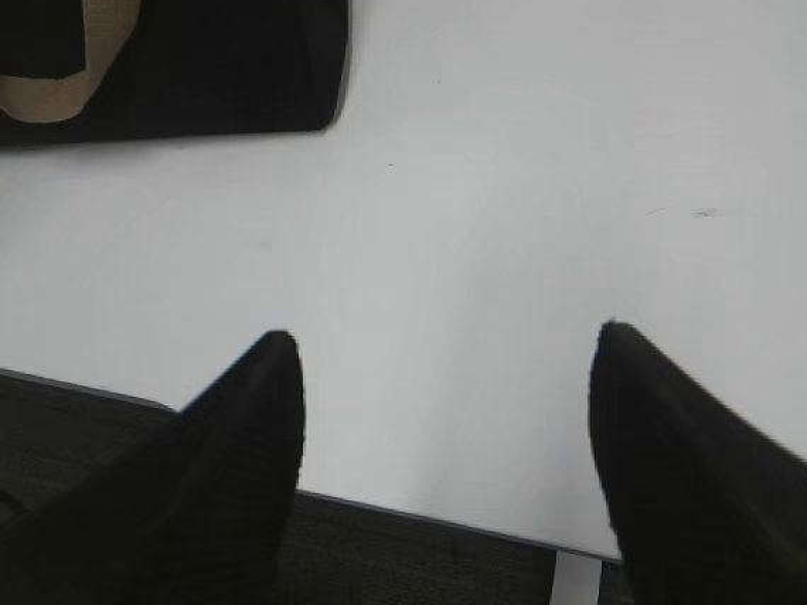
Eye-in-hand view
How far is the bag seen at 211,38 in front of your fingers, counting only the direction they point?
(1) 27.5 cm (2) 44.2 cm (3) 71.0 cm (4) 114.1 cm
(1)

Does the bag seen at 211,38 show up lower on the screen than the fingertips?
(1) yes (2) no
(2)

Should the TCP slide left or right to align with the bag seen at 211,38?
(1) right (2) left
(2)

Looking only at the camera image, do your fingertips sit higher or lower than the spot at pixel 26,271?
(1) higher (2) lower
(2)

